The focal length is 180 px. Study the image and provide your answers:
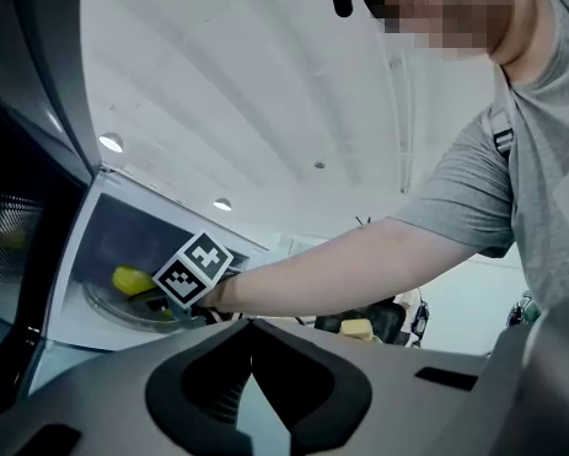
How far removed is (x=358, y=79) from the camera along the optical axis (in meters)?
2.09

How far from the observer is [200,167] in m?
5.19

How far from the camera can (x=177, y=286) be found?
20.3 cm

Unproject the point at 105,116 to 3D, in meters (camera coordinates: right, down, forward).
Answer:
(-4.424, -2.971, 2.944)

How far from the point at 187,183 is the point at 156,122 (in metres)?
2.77

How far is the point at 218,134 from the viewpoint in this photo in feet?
12.95

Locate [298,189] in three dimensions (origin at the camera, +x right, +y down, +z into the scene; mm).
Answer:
(397, -1083, 5282)

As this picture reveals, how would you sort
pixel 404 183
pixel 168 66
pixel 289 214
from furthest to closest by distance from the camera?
pixel 289 214 → pixel 404 183 → pixel 168 66

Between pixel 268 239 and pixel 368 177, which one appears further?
pixel 268 239

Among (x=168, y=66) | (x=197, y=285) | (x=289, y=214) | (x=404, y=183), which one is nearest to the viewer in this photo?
(x=197, y=285)

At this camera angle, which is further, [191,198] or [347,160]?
[191,198]

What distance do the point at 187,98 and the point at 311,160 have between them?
2.99m

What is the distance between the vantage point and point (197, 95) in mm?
2872

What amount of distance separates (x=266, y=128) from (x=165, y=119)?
2387 mm

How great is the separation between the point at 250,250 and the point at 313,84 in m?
2.93

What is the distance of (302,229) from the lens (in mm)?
4819

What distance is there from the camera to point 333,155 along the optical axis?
3.76m

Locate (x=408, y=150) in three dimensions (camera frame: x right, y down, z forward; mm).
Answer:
(2026, -1217, 2692)

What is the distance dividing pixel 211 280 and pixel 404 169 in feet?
12.84

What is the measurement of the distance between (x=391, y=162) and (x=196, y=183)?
236.36 inches

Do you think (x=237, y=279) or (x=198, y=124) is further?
(x=198, y=124)

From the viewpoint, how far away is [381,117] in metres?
2.55

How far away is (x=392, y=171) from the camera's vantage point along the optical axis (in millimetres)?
3617
